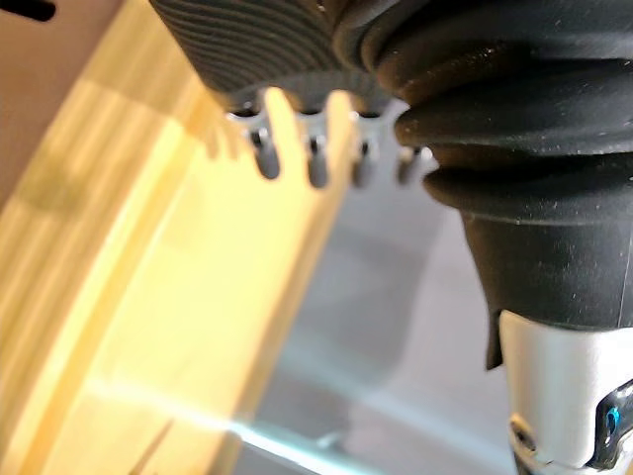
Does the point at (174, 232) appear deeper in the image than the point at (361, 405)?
No.
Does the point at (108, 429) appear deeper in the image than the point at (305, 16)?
Yes.
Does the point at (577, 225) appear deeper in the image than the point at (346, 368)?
No.
